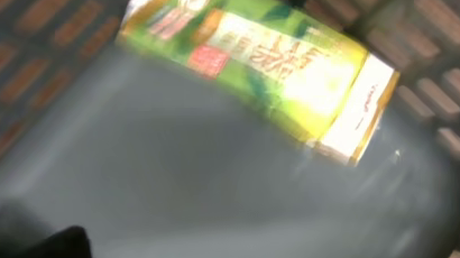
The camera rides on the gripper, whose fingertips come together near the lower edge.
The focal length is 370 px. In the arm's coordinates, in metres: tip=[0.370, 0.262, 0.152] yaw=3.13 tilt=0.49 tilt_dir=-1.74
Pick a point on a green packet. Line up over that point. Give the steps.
Green packet: pixel (204, 21)
Going straight down, the gripper lands at: (251, 177)
Gap right in the picture: about -0.026 m
Gap up in the picture: about 0.086 m
Picture right, in the arm's axes = (cos(yaw), sin(yaw)) = (cos(3.13), sin(3.13)) = (-1.000, 0.012)
Picture up, in the arm's axes = (-sin(yaw), cos(yaw)) = (-0.012, -1.000)
Move = gap right * picture right + gap up * picture up = -0.026 * (-1.000, 0.012) + 0.086 * (-0.012, -1.000) = (0.025, -0.086) m
New position = tip + move = (0.370, 0.262) + (0.025, -0.086) = (0.395, 0.176) m
Length of the move = sqrt(0.025^2 + (-0.086)^2) = 0.090 m
Lined up already (within 0.02 m)? 0.090 >= 0.02, so no
